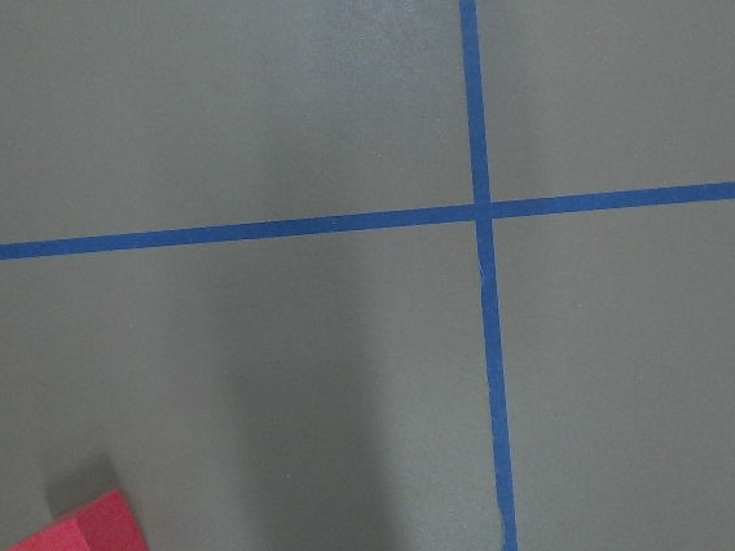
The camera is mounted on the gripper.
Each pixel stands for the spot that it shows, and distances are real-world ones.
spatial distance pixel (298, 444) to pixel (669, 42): 33.8 centimeters
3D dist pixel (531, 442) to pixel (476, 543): 7.1 centimeters
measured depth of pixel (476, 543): 37.0 centimeters
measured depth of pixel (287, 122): 37.8 centimeters
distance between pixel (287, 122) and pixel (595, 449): 27.9 centimeters
